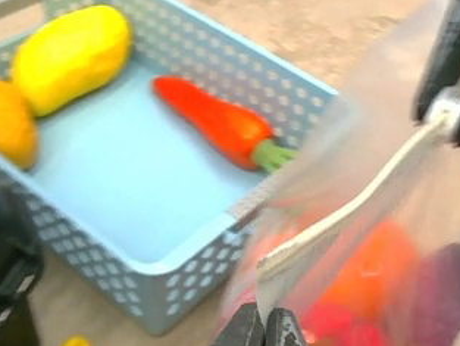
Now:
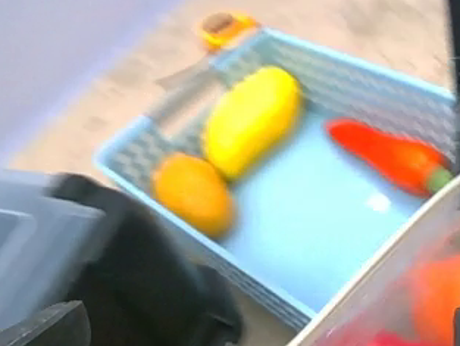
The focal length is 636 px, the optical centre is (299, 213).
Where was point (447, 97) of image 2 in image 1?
[296, 73]
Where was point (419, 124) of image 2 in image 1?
[256, 97]
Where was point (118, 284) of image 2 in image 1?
out of view
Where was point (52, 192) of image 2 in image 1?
out of view
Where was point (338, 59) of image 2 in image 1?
[183, 11]
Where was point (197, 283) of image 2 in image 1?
out of view
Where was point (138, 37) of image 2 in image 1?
out of view
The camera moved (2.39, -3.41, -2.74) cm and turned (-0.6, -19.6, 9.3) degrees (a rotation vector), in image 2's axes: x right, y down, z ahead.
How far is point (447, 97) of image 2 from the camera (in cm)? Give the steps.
In image 1: (296, 73)
Lens distortion: small
With the camera's turn undone = (296, 73) rotated by (0.6, 19.6, -9.3) degrees = (496, 42)
Parallax in y = 42 - 97 = -55 px
Pixels from centre = 42 - 213 = -171 px
Depth = (focal length × move down - pixels from centre × move ahead) / parallax = (636 × (-3.41) - (-171) × (-2.74)) / (-55) = (-2168.76 - 468.54) / (-55) = -2637.3 / (-55) = 48.0 cm
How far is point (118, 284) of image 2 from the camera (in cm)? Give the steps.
In image 1: out of view, so can't triangulate
Estimated depth ≈ 29.8 cm
